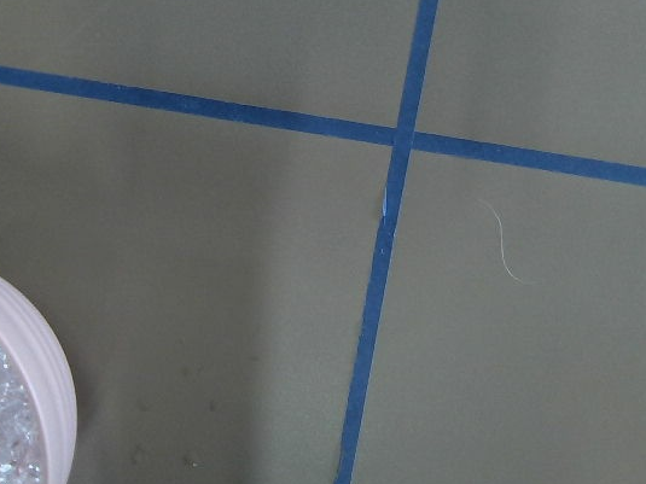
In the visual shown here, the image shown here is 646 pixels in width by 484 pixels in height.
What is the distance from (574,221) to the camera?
1.034 feet

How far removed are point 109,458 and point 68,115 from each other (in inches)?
8.03

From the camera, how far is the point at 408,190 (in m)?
0.314

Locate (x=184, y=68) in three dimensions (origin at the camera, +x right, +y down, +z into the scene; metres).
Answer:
(-0.078, -0.097, 0.308)

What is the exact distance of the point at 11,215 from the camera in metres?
0.320

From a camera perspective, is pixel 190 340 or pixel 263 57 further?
pixel 190 340

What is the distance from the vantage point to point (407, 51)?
305mm

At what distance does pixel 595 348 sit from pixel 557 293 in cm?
3.9

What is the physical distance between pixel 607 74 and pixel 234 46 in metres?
0.205

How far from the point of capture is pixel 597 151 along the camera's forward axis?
1.018ft

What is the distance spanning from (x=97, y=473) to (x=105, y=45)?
9.93 inches

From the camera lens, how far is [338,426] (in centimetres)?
33.2

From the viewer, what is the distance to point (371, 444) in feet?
1.093

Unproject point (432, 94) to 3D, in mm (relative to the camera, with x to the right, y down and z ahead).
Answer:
(61, -81, 308)

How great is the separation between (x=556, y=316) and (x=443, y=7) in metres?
0.184

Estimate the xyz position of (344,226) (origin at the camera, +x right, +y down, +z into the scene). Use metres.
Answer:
(0.012, -0.009, 0.317)

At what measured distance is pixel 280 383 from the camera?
12.96 inches

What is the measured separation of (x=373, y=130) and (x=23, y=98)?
199 mm

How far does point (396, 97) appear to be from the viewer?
308mm
